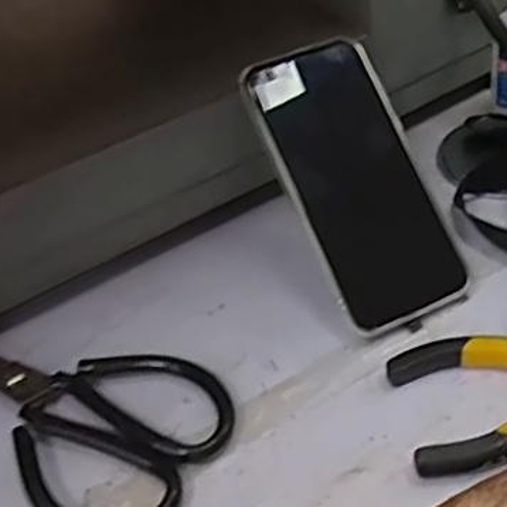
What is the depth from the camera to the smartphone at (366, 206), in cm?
44.1
